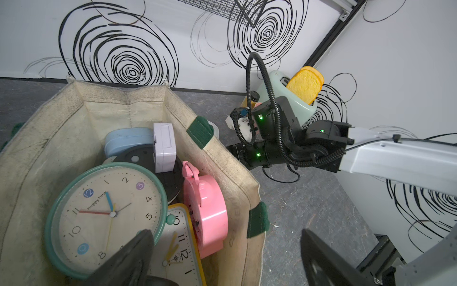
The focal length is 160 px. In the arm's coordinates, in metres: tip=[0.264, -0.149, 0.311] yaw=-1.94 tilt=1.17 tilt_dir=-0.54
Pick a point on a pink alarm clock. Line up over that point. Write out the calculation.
Pink alarm clock: pixel (203, 198)
Spot straight below the gripper: (178, 260)
Error right in the image ≈ 0.011 m
Error up in the image ≈ 0.060 m
Image right, in the arm's axes = (cos(yaw), sin(yaw)) = (cos(-1.94), sin(-1.94)) = (-0.361, -0.933)
Image up, in the arm's axes = (-sin(yaw), cos(yaw)) = (0.933, -0.361)
Move = error right × image right + error up × image up = 0.011 × (-0.361, -0.933) + 0.060 × (0.933, -0.361) = (0.052, -0.032) m
New position = tip + move = (0.264, -0.149) + (0.052, -0.032) = (0.316, -0.181) m
Distance to move = √(0.052² + (-0.032)²) = 0.061 m
Lined up before moving (within 0.02 m)? 0.061 ≥ 0.02, so no
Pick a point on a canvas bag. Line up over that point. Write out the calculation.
Canvas bag: pixel (54, 148)
Spot straight below the gripper: (178, 260)
Error right in the image ≈ -0.165 m
Error up in the image ≈ 0.089 m
Image right, in the arm's axes = (cos(yaw), sin(yaw)) = (cos(-1.94), sin(-1.94)) = (-0.361, -0.933)
Image up, in the arm's axes = (-sin(yaw), cos(yaw)) = (0.933, -0.361)
Move = error right × image right + error up × image up = -0.165 × (-0.361, -0.933) + 0.089 × (0.933, -0.361) = (0.143, 0.122) m
New position = tip + move = (0.264, -0.149) + (0.143, 0.122) = (0.407, -0.027) m
Distance to move = √(0.143² + 0.122²) = 0.188 m
Lined up before moving (within 0.02 m)? 0.188 ≥ 0.02, so no
